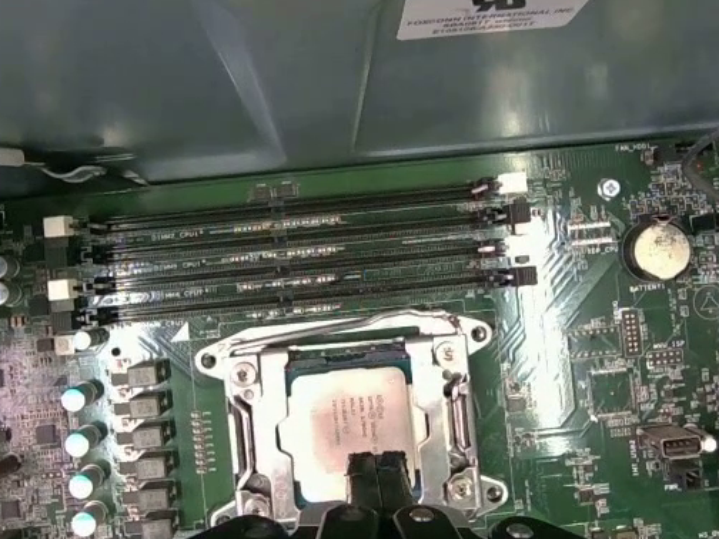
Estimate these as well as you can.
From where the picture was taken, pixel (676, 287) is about 21 centimetres away.
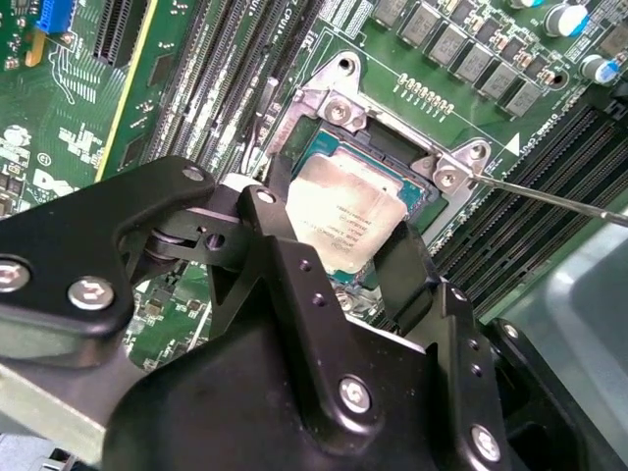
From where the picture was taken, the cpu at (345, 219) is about 15 centimetres away.
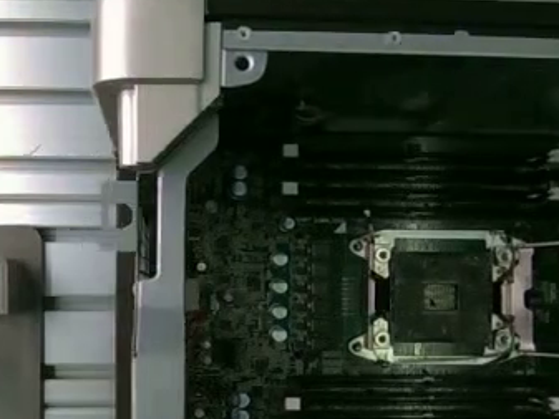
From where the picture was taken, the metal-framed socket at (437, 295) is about 38 centimetres away.
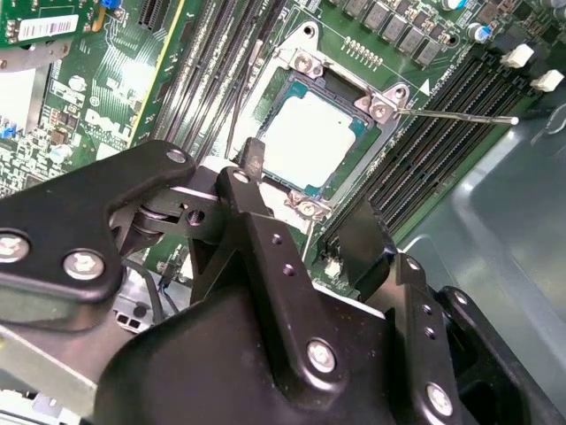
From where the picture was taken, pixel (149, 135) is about 19 centimetres away.
